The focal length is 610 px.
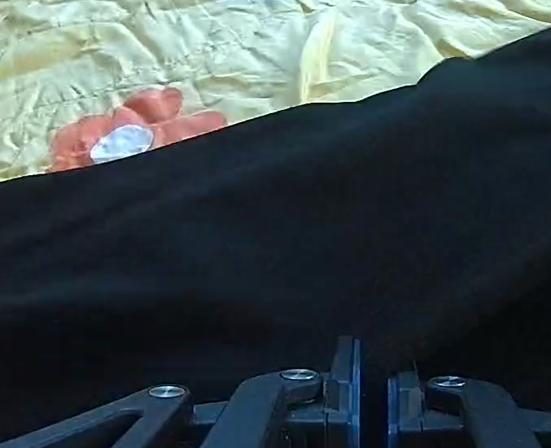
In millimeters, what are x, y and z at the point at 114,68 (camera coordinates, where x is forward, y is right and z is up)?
(369, -104, 97)

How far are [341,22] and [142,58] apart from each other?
0.13 metres

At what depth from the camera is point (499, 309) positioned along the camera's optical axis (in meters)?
0.17

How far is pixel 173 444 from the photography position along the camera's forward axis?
87 mm

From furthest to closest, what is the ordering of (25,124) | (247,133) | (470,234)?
(25,124), (247,133), (470,234)

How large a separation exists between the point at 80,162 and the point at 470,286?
0.20 metres

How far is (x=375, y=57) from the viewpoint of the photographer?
319 millimetres

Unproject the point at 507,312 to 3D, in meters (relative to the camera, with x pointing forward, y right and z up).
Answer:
(0.167, 0.067, -0.026)

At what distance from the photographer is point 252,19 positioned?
38.8 cm

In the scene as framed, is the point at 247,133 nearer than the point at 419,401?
No

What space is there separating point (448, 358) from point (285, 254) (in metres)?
0.06

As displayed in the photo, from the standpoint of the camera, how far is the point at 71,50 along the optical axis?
0.41m

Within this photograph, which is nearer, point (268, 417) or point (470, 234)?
point (268, 417)

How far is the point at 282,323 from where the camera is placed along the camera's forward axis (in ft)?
0.58

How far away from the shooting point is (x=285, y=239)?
0.657ft

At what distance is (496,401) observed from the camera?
9.1 centimetres

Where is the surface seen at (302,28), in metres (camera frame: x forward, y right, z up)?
(0.366, 0.015, 0.121)

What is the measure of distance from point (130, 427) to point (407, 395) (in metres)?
0.05

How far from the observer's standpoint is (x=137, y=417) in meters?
0.09

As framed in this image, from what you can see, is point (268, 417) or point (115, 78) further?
point (115, 78)

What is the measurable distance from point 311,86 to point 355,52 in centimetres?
4.2

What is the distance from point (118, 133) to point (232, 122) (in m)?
0.06

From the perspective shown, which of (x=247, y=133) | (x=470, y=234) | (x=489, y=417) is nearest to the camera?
(x=489, y=417)
